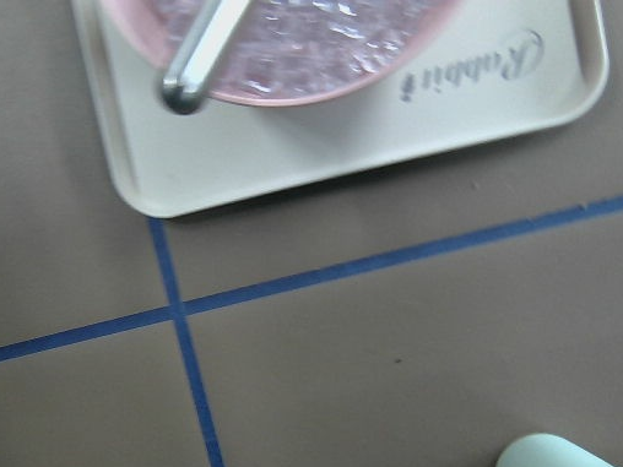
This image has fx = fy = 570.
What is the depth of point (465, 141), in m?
0.35
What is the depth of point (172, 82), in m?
0.26
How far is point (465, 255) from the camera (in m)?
0.36
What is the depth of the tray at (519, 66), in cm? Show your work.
Real span ≈ 30.4 cm
Opposite edges: (96, 108), (589, 108)
Span in pixels = 589 - 96 = 493 px
Depth = focal length * real span / span in pixels = 570 * 30.4 / 493 = 35.1 cm
